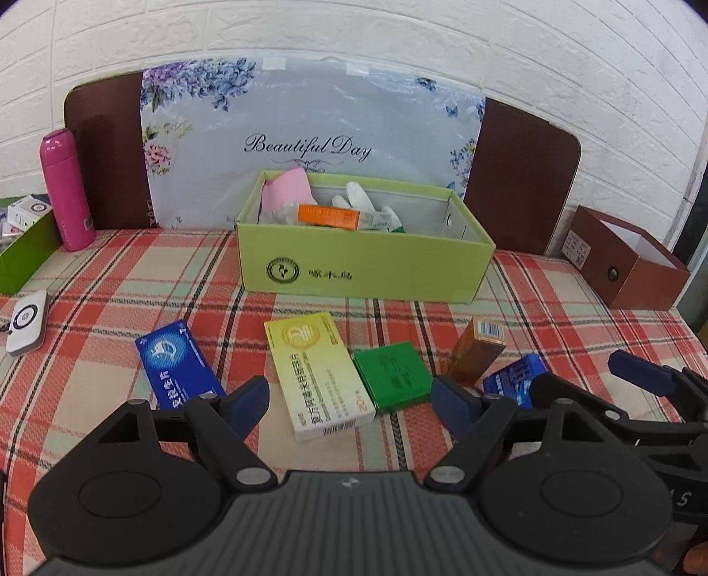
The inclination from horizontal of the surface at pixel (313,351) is 1 deg.
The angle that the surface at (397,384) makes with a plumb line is 90 deg.
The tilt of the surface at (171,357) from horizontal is 1 deg.
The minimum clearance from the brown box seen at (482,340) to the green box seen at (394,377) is 2 centimeters.
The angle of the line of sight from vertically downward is 51 deg.
